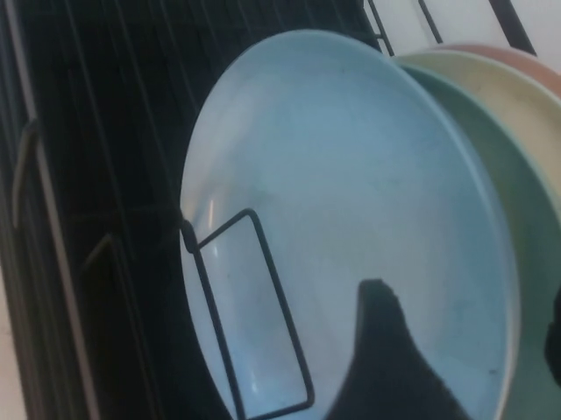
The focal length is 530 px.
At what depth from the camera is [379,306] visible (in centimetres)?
9.9

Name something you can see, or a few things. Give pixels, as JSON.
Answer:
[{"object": "mint-green plate", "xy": [526, 220]}]

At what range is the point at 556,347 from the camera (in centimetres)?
11.6

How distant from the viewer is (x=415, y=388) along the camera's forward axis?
72 millimetres

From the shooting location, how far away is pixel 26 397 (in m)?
0.257
